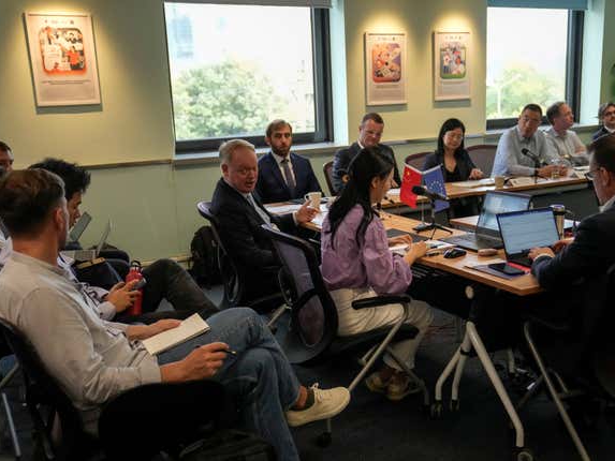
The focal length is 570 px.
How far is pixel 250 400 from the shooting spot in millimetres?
1836

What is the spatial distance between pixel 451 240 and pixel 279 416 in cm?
140

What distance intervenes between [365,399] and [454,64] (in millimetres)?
4468

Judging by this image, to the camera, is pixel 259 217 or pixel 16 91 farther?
pixel 16 91

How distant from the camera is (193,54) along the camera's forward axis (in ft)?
17.3

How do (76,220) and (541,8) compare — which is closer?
(76,220)

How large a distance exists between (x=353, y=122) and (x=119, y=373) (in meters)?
4.56

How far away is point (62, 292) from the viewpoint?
1553mm

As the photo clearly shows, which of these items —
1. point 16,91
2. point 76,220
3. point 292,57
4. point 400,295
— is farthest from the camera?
point 292,57

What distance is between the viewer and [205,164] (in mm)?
5162

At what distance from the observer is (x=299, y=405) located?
2125 mm

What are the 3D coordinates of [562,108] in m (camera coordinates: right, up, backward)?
(2.41, 1.15, -5.42)

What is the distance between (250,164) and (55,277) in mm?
1668

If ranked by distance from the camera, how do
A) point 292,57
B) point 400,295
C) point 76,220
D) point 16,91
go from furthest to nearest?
point 292,57
point 16,91
point 76,220
point 400,295

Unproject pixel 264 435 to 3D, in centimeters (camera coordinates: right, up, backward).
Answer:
(-14, -66, -184)

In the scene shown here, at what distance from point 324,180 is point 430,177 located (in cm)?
272

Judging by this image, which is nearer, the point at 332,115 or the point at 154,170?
the point at 154,170

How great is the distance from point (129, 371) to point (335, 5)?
482 centimetres

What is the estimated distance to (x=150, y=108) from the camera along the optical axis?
491 centimetres

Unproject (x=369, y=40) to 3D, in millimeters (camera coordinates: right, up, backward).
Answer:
(616, 1884, -5686)

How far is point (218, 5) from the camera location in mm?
5291

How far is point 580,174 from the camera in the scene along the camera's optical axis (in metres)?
4.87

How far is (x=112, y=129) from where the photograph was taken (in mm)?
4812
